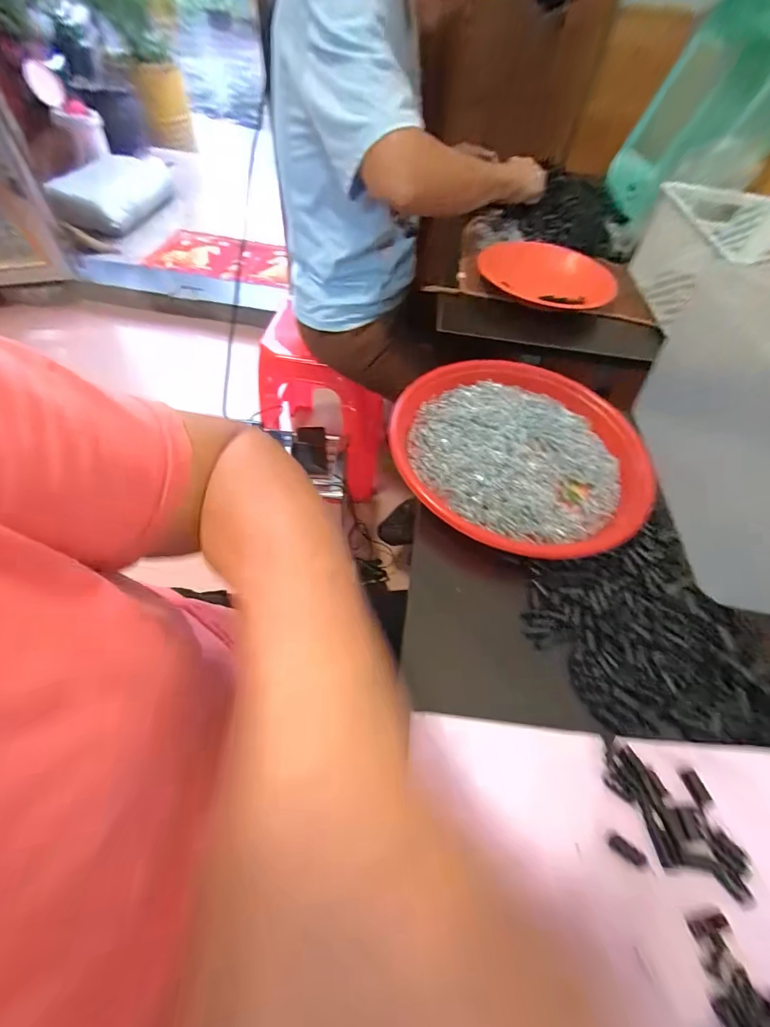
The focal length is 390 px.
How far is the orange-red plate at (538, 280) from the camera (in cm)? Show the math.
Edge pixels: (476, 262), (617, 288)
Actual size ≈ 21.9 cm
Size in pixels = √((617 − 476)² + (288 − 262)²) = 143 px
Depth = focal length × actual size ÷ size in pixels = 390 × 21.9 ÷ 143 = 59.7 cm
